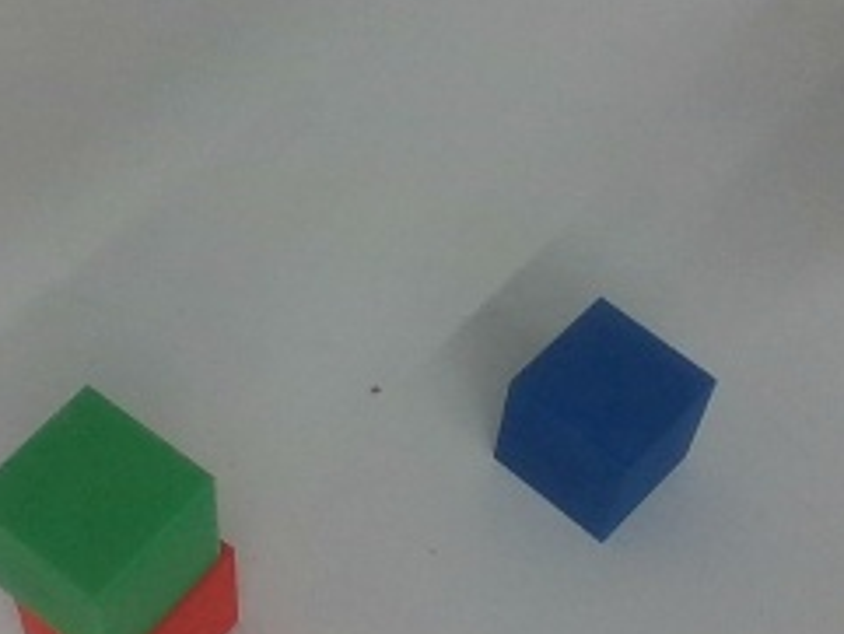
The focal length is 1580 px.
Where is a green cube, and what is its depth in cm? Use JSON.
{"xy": [92, 513], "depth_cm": 43.9}
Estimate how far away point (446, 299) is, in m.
0.608
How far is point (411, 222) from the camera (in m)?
0.630
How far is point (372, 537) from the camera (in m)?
0.549
